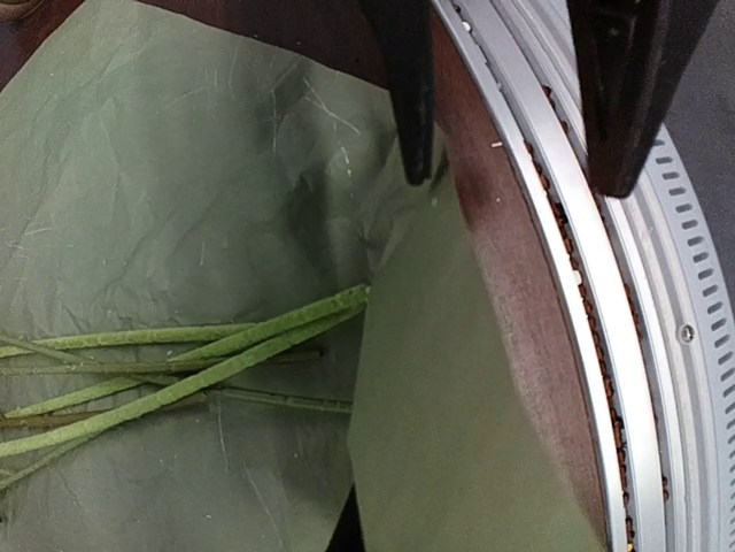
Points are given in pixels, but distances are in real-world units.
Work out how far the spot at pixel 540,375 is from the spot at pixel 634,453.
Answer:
7.9 centimetres
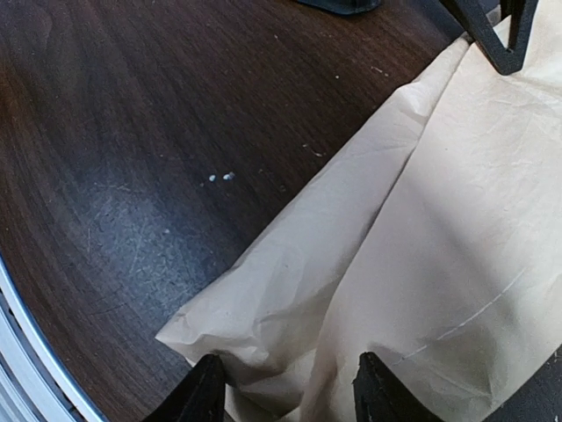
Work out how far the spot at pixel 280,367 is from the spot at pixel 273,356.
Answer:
0.7 centimetres
